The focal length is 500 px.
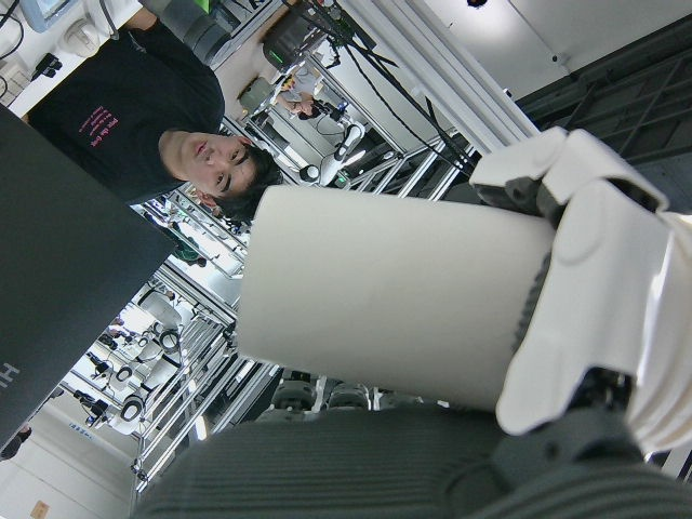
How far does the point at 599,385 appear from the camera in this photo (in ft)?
0.259

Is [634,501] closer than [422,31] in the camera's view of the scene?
Yes

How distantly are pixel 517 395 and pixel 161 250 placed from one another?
563 millimetres

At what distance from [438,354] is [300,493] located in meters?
0.051

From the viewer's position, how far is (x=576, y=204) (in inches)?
3.68

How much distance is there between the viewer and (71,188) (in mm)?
564

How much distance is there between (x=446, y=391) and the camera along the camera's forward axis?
0.127 metres

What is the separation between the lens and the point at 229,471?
8.5 cm

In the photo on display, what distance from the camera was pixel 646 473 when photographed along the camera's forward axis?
7.0cm

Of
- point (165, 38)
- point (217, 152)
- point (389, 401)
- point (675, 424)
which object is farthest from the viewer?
point (165, 38)

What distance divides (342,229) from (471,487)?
6.7cm

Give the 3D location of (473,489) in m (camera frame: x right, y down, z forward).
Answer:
(0.020, 0.036, 0.080)

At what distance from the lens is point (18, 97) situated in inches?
36.16

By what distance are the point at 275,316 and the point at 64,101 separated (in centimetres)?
131.6

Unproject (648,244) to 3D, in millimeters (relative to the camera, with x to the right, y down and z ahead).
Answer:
(51, -3, 85)

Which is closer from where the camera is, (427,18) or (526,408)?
(526,408)

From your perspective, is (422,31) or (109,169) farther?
(109,169)

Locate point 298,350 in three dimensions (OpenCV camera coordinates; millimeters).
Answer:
(-12, 22, 128)

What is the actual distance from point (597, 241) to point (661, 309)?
0.035 m

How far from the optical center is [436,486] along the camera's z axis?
0.266ft

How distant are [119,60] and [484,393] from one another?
1.378 m

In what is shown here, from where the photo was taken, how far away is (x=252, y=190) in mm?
1238

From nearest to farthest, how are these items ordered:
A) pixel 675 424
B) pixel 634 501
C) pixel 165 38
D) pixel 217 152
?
1. pixel 634 501
2. pixel 675 424
3. pixel 217 152
4. pixel 165 38
